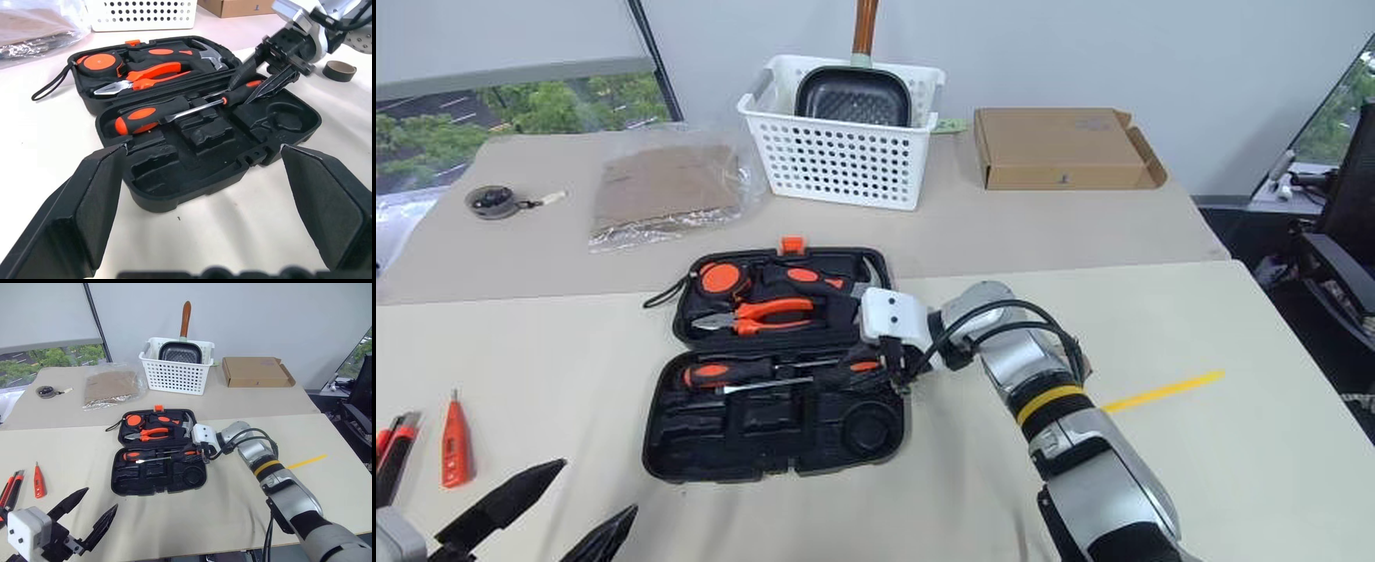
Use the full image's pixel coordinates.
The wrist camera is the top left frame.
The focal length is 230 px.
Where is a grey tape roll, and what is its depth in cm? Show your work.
Position in the image: (341, 70)
Endpoints: (325, 66), (352, 76)
Size in the image = √((352 - 325)² + (76 - 66)²) = 29 px
Actual size ≈ 4.8 cm
Distance from the camera = focal length · actual size / size in the image = 230 · 4.8 / 29 = 38.1 cm
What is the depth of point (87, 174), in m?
0.07
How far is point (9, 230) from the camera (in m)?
0.18
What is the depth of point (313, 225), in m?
0.08
